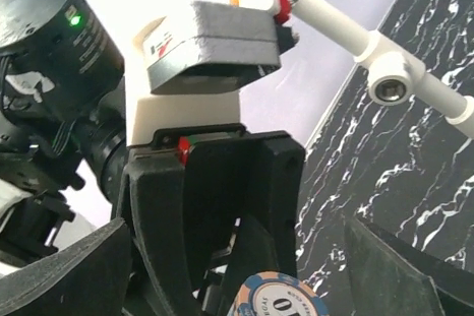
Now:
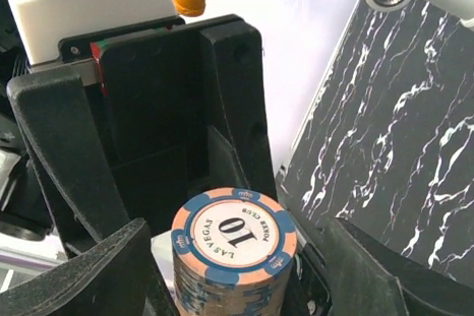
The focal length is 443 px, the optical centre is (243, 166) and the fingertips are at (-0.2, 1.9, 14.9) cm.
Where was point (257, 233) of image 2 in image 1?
[301, 313]
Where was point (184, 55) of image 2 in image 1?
[245, 156]
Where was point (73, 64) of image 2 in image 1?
[164, 152]
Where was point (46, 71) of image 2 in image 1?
[153, 157]
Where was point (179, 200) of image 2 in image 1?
[209, 271]
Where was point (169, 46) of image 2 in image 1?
[238, 148]
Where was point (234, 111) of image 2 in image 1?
[276, 207]
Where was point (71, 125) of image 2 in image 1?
[167, 205]
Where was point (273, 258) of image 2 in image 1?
out of view
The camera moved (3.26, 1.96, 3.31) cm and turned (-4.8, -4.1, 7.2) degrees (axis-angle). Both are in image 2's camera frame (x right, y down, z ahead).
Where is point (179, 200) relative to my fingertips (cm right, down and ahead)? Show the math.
In image 1: (209, 271)
Lens distortion: small
Corrected for the turn = (209, 271) rotated by (4.8, 4.1, -7.2) degrees = (252, 234)
Parallax in x = 252 - 179 = 73 px
Pixels from centre = 252 - 243 = 9 px
Depth = (focal length * move right - pixels from centre * move ahead) / parallax = (443 * 3.26 - 9 * 3.31) / 73 = (1444.18 - 29.79) / 73 = 1414.39 / 73 = 19.4 cm
Right of the camera = (x - centre x) * depth / focal length = (179 - 243) * 19.4 / 443 = -2.8 cm
Down from the camera = (y - centre y) * depth / focal length = (200 - 166) * 19.4 / 443 = 1.5 cm
Offset = (right, down, depth) - fingertips = (-2.8, 1.5, 19.4) - (-0.2, 1.9, 14.9) = (-2.6, -0.4, 4.5) cm
Between the fingers? no
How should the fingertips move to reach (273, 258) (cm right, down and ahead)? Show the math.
In image 1: out of view, so can't triangulate
Estimated depth: about 13.1 cm
Right of the camera = (x - centre x) * depth / focal length = (273 - 243) * 13.1 / 443 = 0.9 cm
Down from the camera = (y - centre y) * depth / focal length = (258 - 166) * 13.1 / 443 = 2.7 cm
Offset = (right, down, depth) - fingertips = (0.9, 2.7, 13.1) - (-0.2, 1.9, 14.9) = (1.1, 0.8, -1.8) cm
Between the fingers? yes
